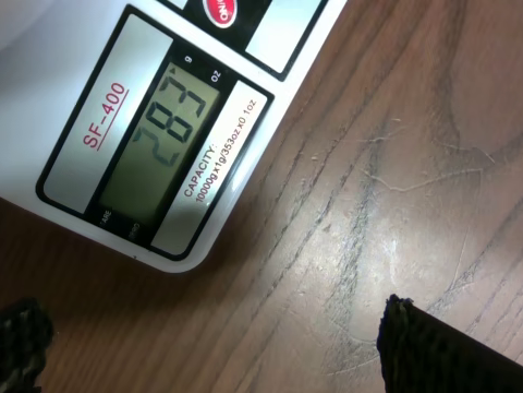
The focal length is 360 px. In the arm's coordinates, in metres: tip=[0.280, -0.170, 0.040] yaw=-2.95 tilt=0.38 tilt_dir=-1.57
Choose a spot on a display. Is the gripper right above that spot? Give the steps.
Display: at (166, 132)
Spot straight below the gripper: (206, 267)
Offset right in the image ≈ -0.015 m
Offset up in the image ≈ 0.053 m
Image right, in the arm's axes = (cos(yaw), sin(yaw)) = (cos(-2.95), sin(-2.95)) = (-0.982, -0.190)
Image up, in the arm's axes = (-sin(yaw), cos(yaw)) = (0.190, -0.982)
Move = offset right × image right + offset up × image up = -0.015 × (-0.982, -0.190) + 0.053 × (0.190, -0.982) = (0.025, -0.049) m
New position = tip + move = (0.280, -0.170) + (0.025, -0.049) = (0.305, -0.219) m
Distance to move = √(0.025² + (-0.049)²) = 0.055 m
Lined up (within 0.02 m)? 0.055 ≥ 0.02, so no
